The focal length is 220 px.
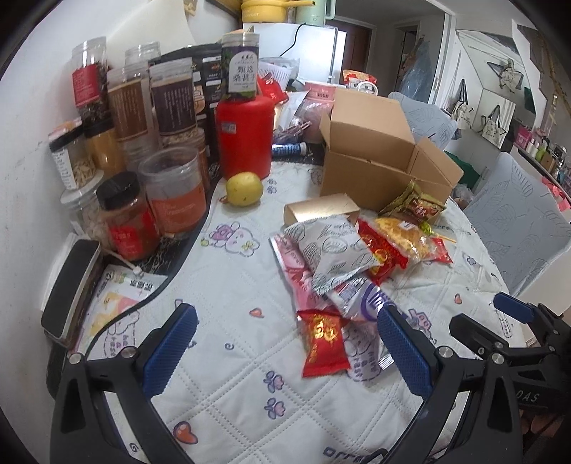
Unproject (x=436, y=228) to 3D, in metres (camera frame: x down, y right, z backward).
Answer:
(-0.025, 0.289, -0.344)

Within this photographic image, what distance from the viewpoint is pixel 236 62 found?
233mm

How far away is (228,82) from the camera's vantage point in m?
0.257

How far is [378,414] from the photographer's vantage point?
0.478 ft

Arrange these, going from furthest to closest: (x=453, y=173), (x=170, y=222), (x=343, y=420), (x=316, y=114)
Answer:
(x=316, y=114)
(x=453, y=173)
(x=170, y=222)
(x=343, y=420)

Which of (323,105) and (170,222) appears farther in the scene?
(323,105)

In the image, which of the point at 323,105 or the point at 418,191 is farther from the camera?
the point at 323,105

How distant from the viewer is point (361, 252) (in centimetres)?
23.4

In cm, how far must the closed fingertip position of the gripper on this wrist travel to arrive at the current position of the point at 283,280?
12.5

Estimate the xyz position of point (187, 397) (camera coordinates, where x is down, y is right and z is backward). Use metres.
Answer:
(0.138, -0.086, -0.144)

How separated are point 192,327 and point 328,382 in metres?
0.142

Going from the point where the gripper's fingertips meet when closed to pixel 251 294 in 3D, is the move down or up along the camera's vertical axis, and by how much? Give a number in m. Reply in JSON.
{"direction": "down", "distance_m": 0.024}

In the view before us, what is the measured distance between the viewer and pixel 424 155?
1.331ft

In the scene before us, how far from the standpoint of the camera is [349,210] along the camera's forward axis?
0.296 m

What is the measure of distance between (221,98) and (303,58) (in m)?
0.864

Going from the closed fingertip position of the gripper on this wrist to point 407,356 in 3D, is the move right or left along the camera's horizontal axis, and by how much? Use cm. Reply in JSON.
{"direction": "right", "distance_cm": 5.0}

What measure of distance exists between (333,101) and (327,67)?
0.622m

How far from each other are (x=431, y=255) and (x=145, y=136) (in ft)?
1.465

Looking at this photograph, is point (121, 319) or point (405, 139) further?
point (405, 139)

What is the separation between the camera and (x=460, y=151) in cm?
160.8

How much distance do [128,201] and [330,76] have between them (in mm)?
1105

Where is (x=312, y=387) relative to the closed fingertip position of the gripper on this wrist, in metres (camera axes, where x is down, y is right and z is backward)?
(0.097, 0.025, -0.035)

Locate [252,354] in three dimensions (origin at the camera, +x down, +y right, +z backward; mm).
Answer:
(106, -30, -185)

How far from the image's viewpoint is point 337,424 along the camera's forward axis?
0.140 m

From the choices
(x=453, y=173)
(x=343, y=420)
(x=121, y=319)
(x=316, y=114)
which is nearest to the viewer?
(x=343, y=420)

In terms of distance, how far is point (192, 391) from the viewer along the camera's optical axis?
0.490ft

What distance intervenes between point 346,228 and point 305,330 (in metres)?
0.122
